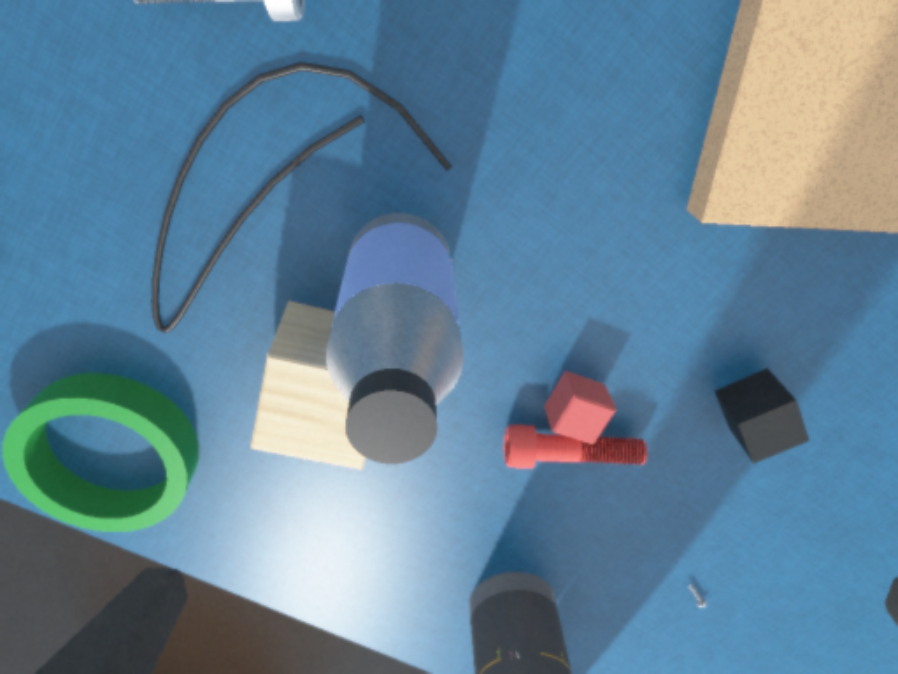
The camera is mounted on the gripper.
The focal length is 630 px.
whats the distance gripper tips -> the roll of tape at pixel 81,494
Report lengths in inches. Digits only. 14.6
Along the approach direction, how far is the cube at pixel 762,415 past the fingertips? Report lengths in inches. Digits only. 9.0
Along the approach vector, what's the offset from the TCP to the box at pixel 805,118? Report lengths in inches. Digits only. 8.9
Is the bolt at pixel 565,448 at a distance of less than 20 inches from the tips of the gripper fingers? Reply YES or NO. YES
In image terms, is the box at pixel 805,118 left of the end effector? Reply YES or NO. NO
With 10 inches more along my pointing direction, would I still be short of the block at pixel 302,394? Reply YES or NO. NO
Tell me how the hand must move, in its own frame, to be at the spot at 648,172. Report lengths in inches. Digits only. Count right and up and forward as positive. [+3.1, +0.8, +9.7]
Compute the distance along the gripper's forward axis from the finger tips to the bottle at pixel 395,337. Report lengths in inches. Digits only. 5.0
